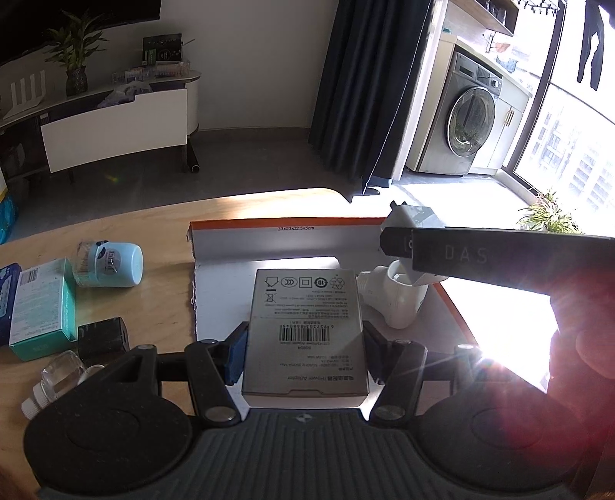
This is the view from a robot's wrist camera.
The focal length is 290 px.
Give me the range from the camera to the spot at pixel (x=378, y=409). Use millimeters.

61

Now find how far the spot at pixel (x=130, y=371) is from the spot at pixel (x=216, y=255). Use millimeters.

219

Distance of the spot at pixel (x=135, y=127) relative to the spot at pixel (x=438, y=95)? Use millimeters.

1455

The spot at pixel (x=135, y=127) vs the spot at pixel (x=130, y=371): how much deeper into the scene is the first? Use millimeters.

740

Could you figure out which of the spot at pixel (x=246, y=109) and the spot at pixel (x=216, y=255) is farther away?

spot at pixel (x=246, y=109)

